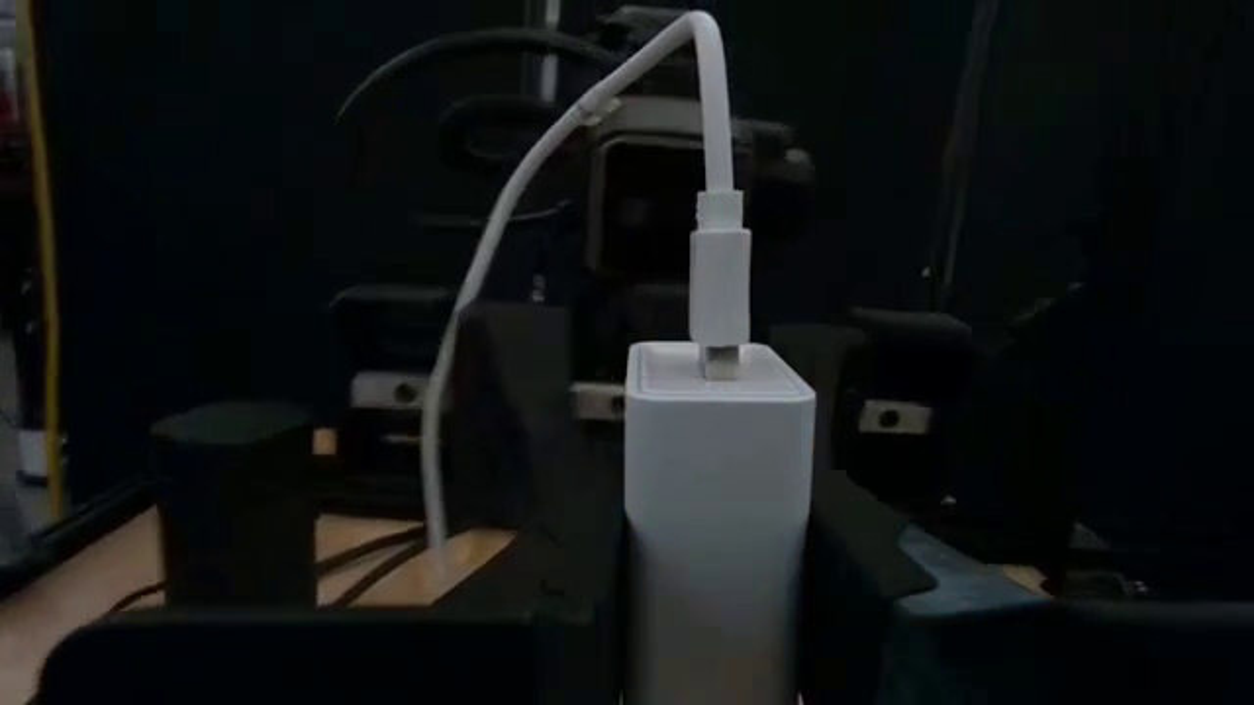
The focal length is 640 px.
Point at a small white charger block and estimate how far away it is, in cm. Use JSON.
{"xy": [720, 433], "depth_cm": 7.7}
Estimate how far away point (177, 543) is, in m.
0.268
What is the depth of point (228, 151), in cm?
101.7
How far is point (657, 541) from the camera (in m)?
0.079
